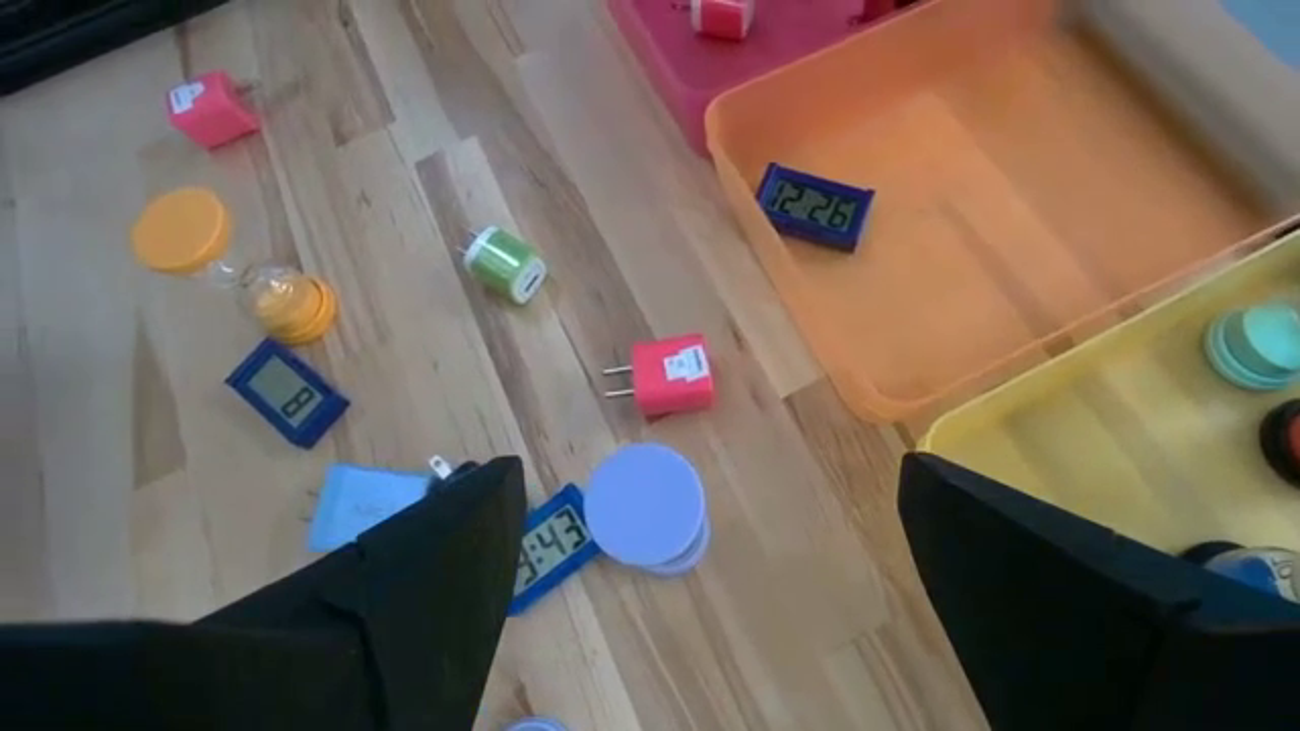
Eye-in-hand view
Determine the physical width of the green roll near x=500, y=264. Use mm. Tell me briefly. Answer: In reality, the green roll near x=500, y=264 is 43 mm wide.
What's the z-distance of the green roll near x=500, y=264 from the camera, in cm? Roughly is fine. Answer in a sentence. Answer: Measured from the camera, the green roll near x=500, y=264 is 36 cm away.
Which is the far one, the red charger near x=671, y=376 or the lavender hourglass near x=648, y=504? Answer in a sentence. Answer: Of the red charger near x=671, y=376 and the lavender hourglass near x=648, y=504, the more distant from the viewpoint is the red charger.
